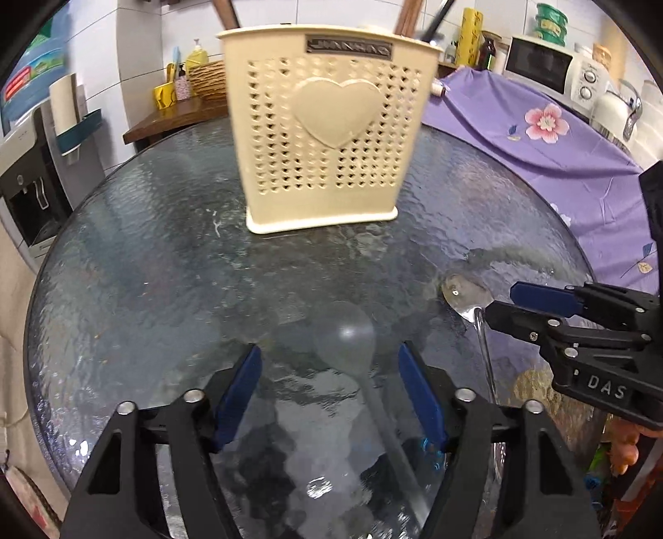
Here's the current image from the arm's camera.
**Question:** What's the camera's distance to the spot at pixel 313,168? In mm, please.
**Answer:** 169 mm.

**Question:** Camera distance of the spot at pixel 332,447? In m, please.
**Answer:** 0.108 m.

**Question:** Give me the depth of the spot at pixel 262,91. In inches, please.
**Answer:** 4.4 in.

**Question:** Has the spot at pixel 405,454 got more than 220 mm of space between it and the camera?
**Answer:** No.

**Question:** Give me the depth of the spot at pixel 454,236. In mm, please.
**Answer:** 219 mm.

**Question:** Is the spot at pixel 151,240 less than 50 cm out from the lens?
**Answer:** Yes.

